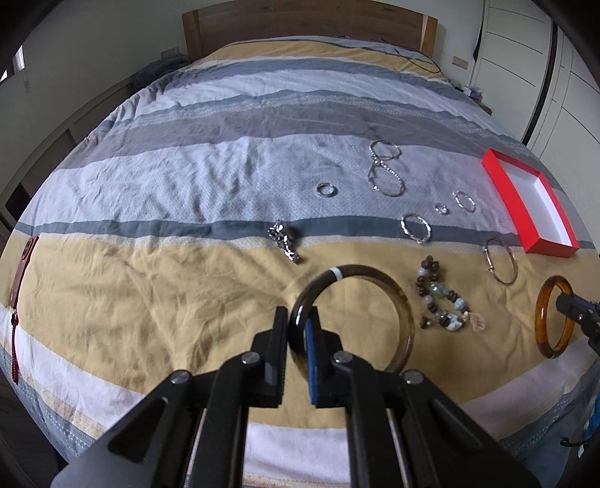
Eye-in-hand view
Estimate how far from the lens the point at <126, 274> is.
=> Around 199 mm.
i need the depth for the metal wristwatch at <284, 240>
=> Around 221 mm.
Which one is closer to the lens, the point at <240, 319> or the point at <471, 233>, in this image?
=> The point at <240, 319>.
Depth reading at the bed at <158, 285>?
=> Around 195 mm.
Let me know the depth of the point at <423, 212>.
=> Around 247 mm.
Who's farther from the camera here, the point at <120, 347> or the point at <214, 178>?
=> The point at <214, 178>.
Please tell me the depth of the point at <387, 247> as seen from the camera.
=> Around 215 mm.
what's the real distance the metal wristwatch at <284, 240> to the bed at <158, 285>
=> Around 134 mm.
